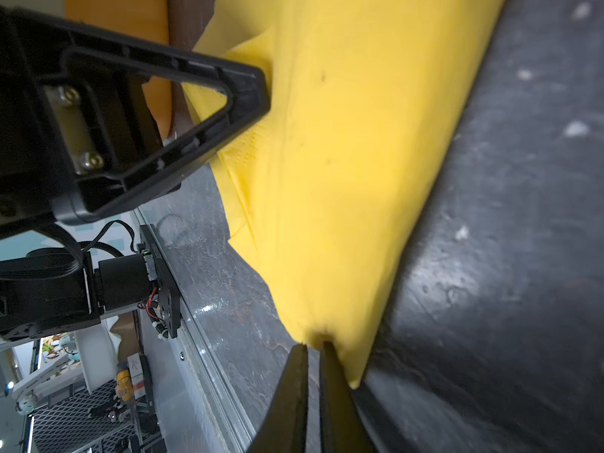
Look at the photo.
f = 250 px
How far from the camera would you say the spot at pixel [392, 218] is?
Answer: 2.5 inches
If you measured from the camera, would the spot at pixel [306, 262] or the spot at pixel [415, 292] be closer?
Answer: the spot at pixel [415, 292]
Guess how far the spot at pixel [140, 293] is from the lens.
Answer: 13.4 inches
